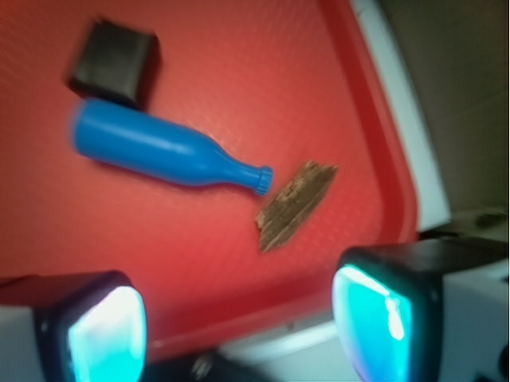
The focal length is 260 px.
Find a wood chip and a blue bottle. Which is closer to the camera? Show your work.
Wood chip: at (289, 210), depth: about 19.8 cm
Blue bottle: at (114, 134), depth: about 16.1 cm
Depths: 16.1 < 19.8
Closer to the camera: blue bottle
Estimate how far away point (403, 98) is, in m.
0.226
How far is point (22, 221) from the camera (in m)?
0.173
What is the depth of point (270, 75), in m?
0.213
